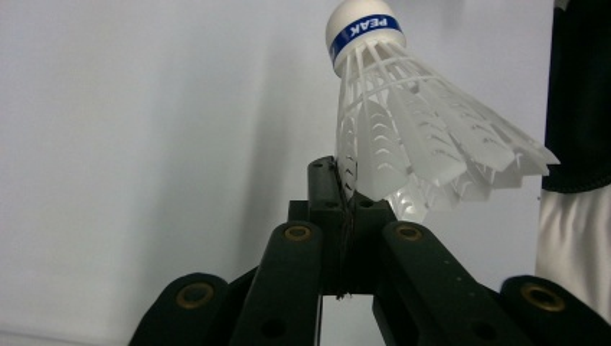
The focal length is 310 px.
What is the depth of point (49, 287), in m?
0.22
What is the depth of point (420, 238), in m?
0.07
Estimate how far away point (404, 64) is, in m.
0.09
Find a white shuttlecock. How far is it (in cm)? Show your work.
Position in the image: (431, 150)
Edge pixels: (348, 195), (449, 82)
Apparent size = √((449 - 348)² + (195 - 82)²) = 152 px
Real size ≈ 4.2 cm
Distance from the camera = focal length · real size / apparent size = 310 · 4.2 / 152 = 8.6 cm
